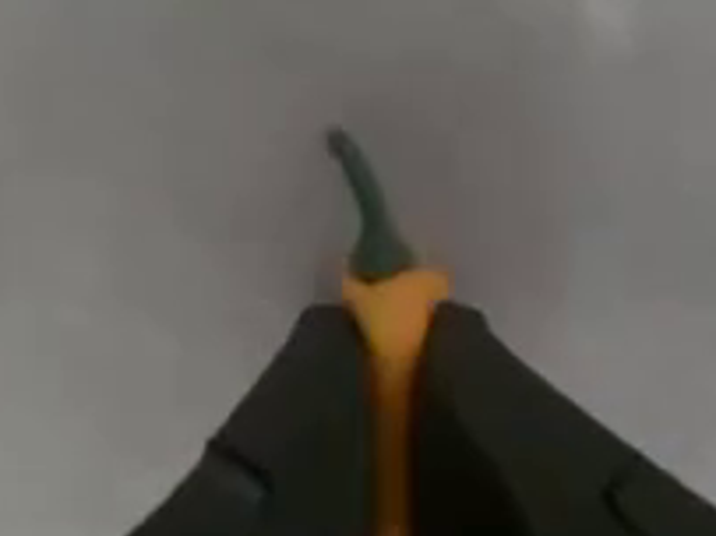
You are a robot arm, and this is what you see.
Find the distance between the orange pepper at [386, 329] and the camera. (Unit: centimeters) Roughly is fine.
10 cm

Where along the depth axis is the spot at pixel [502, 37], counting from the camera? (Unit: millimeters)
98 mm

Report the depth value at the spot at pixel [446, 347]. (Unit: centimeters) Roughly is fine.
10 cm

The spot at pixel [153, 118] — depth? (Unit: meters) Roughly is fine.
0.10 m

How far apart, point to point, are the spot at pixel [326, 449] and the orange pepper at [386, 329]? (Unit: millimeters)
25 mm

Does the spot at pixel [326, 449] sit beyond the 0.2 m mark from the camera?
no

